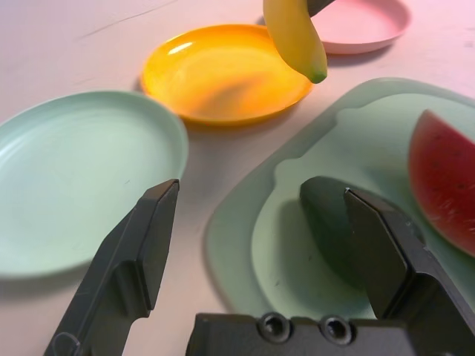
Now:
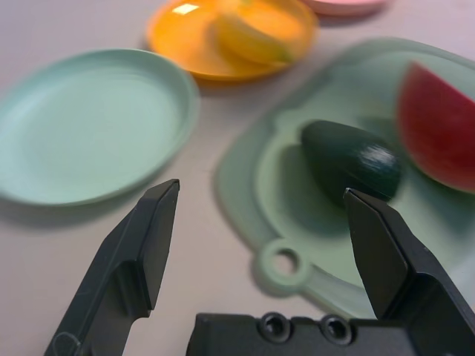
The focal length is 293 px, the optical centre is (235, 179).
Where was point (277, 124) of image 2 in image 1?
[275, 176]
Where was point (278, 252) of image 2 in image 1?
hidden
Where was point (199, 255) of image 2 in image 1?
[181, 338]
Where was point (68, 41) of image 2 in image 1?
[61, 82]
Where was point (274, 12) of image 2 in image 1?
[273, 53]
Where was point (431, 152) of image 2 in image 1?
[452, 215]
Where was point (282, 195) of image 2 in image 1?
[280, 262]
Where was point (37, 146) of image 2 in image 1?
[11, 199]
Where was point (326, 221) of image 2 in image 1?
[331, 296]
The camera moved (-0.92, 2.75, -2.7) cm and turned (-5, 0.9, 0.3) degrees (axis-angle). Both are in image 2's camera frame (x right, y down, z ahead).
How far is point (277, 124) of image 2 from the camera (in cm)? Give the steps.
Match in image 1: (275, 176)
Lens distortion: small
Without the rotation = (275, 176) rotated by (5, -0.9, -0.3) degrees = (270, 150)
Shift in y = 150 − 124 = 26 px
Pixels from centre = 150 − 179 = -29 px
Depth = (focal length × move down − pixels from centre × move ahead) / shift = (293 × 2.75 − (-29) × (-2.7)) / 26 = (805.75 − 78.3) / 26 = 727.45 / 26 = 28.0 cm
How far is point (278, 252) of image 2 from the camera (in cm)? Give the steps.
Match in image 1: hidden, so can't triangulate
Estimated depth ≈ 21.6 cm
